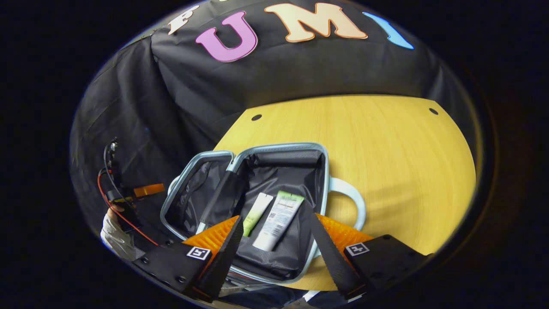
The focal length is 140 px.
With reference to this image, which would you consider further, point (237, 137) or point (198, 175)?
point (237, 137)

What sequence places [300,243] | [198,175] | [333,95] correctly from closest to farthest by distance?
1. [300,243]
2. [198,175]
3. [333,95]

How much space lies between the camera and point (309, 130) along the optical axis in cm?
43.8

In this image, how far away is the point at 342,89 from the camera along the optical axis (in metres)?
0.48

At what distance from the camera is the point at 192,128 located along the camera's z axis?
711 mm

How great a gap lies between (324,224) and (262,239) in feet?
0.60

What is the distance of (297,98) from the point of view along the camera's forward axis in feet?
1.96

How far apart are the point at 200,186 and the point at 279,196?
0.26 m

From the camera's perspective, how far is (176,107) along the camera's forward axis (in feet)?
2.01

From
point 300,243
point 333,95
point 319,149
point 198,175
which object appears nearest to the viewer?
point 300,243

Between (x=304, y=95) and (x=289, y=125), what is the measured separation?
0.23 m

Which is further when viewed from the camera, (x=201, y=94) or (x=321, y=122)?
(x=201, y=94)

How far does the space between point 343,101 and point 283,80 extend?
0.917 ft

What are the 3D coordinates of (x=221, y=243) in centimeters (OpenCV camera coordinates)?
(-4.3, 7.7, 8.3)

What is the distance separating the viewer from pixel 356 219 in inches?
8.48

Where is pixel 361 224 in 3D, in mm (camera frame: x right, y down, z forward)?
(158, 138, 184)

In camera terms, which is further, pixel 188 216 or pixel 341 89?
pixel 341 89

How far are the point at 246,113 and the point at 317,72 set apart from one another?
423 millimetres

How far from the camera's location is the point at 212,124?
73.2 centimetres

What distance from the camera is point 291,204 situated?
10.86 inches

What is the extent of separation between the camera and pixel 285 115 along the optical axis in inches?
21.34

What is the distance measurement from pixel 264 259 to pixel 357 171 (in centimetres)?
31.5

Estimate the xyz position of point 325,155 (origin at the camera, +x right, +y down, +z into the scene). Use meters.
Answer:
(0.103, -0.006, 0.265)
